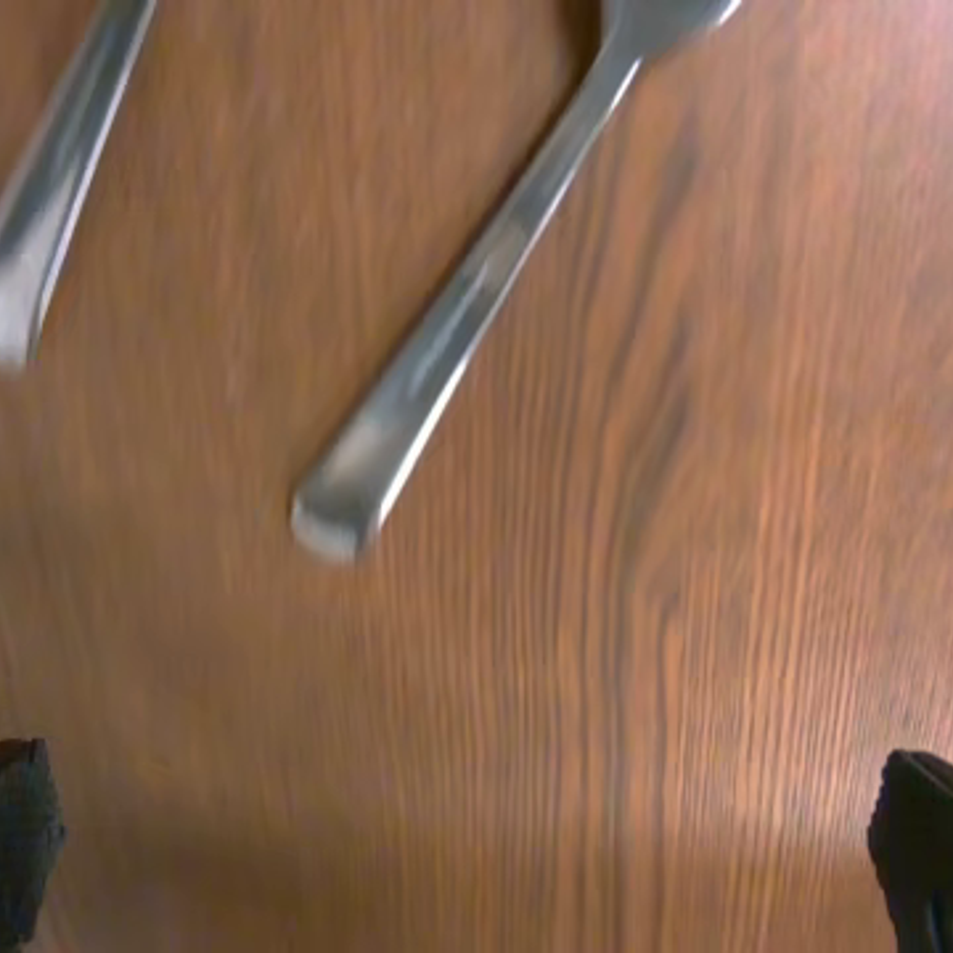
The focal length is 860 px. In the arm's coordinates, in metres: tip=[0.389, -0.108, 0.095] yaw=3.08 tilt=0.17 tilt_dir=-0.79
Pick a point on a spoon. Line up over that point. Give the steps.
Spoon: pixel (350, 488)
Where the gripper would land: (518, 488)
Gap right in the picture ≈ -0.038 m
Gap up in the picture ≈ -0.001 m
Picture right, in the arm's axes = (cos(yaw), sin(yaw)) = (cos(3.08), sin(3.08)) = (-0.998, 0.062)
Picture up, in the arm's axes = (-sin(yaw), cos(yaw)) = (-0.062, -0.998)
Move = gap right × picture right + gap up × picture up = -0.038 × (-0.998, 0.062) + (-0.001) × (-0.062, -0.998) = (0.038, -0.001) m
Target = tip + move = (0.389, -0.108) + (0.038, -0.001) = (0.427, -0.109) m
Length of the move = √(0.038² + (-0.001)²) = 0.038 m
Lined up already (within 0.02 m)? 0.038 ≥ 0.02, so no
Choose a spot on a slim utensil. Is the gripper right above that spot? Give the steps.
Slim utensil: pixel (3, 287)
Where the gripper would land: (518, 488)
Gap right in the picture ≈ -0.116 m
Gap up in the picture ≈ 0.042 m
Picture right, in the arm's axes = (cos(yaw), sin(yaw)) = (cos(3.08), sin(3.08)) = (-0.998, 0.062)
Picture up, in the arm's axes = (-sin(yaw), cos(yaw)) = (-0.062, -0.998)
Move = gap right × picture right + gap up × picture up = -0.116 × (-0.998, 0.062) + 0.042 × (-0.062, -0.998) = (0.113, -0.049) m
Target = tip + move = (0.389, -0.108) + (0.113, -0.049) = (0.502, -0.157) m
Length of the move = √(0.113² + (-0.049)²) = 0.123 m
Lined up (within 0.02 m)? 0.123 ≥ 0.02, so no
